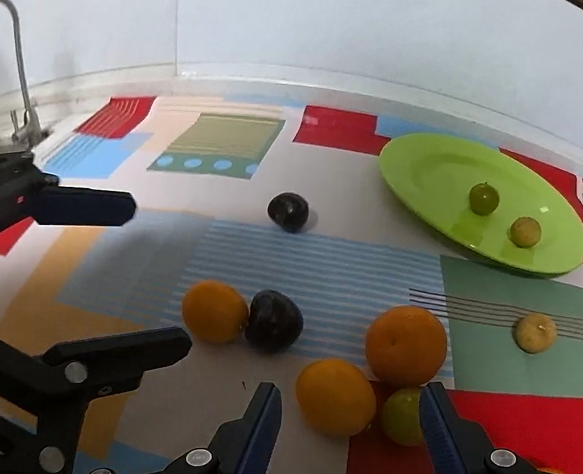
[request] Compare the depth of the green fruit at (x=402, y=417) and the small yellow fruit at (x=534, y=333). Which is farther?
[a] the green fruit
[b] the small yellow fruit
[reply] b
[request] Please report the distance between the lens and the green plate at (x=425, y=172).
[a] 15.4 centimeters
[b] 32.0 centimeters
[reply] b
[request] Determine whether pixel (x=488, y=142) is positioned at a distance of less than 75 centimeters from the camera.
[a] No
[b] Yes
[reply] b
[request] Is pixel (x=141, y=269) more remote from the camera than pixel (x=275, y=412)?
[a] No
[b] Yes
[reply] b
[request] What's the 3D distance the green plate at (x=425, y=172) to the small yellow fruit at (x=534, y=333)?
[a] 10.1 centimeters
[b] 19.6 centimeters
[reply] b
